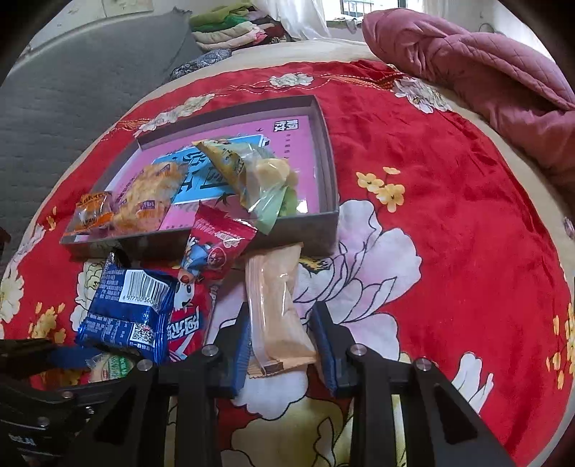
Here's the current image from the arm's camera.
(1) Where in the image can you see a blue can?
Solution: Blue can not found
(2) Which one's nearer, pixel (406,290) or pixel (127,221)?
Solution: Pixel (406,290)
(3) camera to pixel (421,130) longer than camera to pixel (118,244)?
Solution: Yep
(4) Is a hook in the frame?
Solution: Nope
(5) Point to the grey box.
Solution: (325,230)
